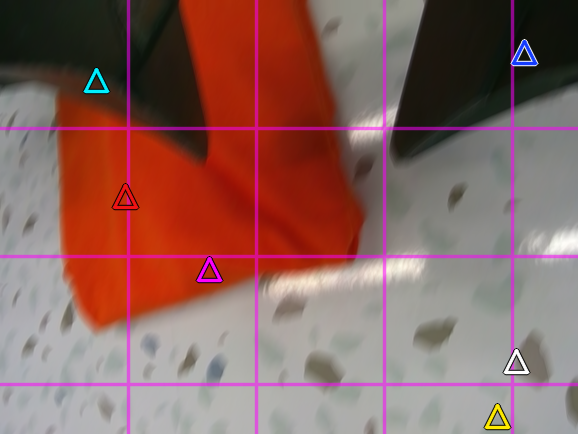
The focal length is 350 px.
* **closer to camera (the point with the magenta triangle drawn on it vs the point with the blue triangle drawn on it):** the point with the blue triangle drawn on it
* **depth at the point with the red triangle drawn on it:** 0.23 m
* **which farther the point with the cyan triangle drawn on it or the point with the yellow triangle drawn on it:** the point with the yellow triangle drawn on it
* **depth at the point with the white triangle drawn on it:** 0.15 m
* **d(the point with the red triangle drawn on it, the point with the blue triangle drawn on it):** 0.23 m
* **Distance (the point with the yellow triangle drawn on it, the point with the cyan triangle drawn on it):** 0.19 m
